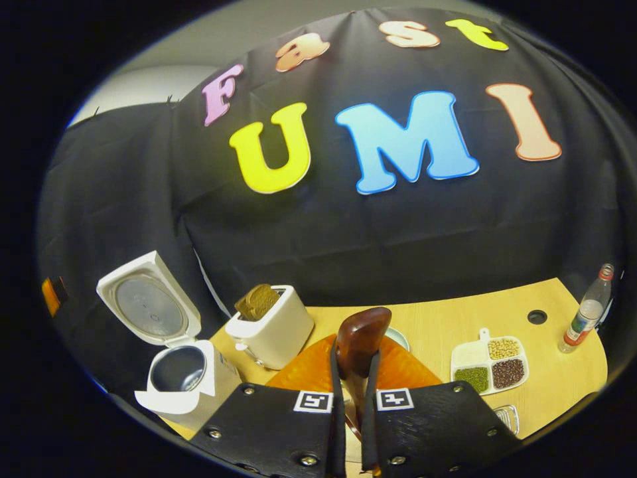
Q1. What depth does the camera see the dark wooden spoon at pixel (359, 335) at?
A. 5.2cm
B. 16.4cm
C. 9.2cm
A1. C. 9.2cm

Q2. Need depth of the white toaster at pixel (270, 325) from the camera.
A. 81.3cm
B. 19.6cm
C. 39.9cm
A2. C. 39.9cm

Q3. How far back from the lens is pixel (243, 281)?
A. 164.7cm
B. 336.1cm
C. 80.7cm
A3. C. 80.7cm

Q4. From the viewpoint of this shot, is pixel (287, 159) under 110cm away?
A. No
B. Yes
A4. B. Yes

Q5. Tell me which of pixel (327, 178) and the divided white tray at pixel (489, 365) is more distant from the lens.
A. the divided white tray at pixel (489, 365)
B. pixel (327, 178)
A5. B. pixel (327, 178)

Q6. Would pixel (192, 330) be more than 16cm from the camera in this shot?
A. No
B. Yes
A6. B. Yes

